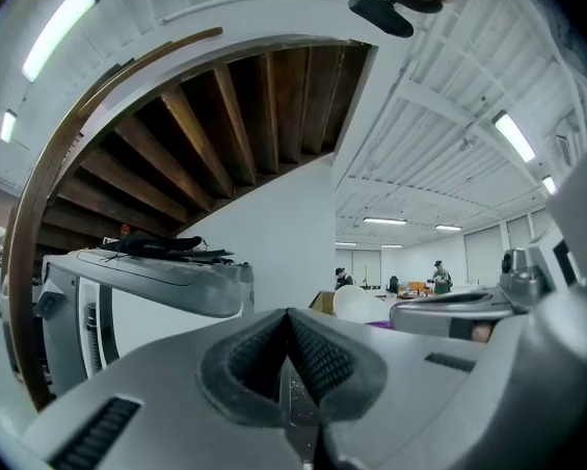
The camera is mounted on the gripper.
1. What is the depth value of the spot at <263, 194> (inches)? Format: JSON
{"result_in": 63.7}
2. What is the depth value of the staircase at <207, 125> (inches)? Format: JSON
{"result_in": 31.5}
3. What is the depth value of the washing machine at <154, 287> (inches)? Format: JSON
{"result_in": 9.6}
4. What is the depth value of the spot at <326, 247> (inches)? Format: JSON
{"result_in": 66.6}
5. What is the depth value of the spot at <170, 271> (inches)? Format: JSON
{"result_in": 11.5}
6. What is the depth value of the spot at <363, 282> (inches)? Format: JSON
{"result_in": 191.4}
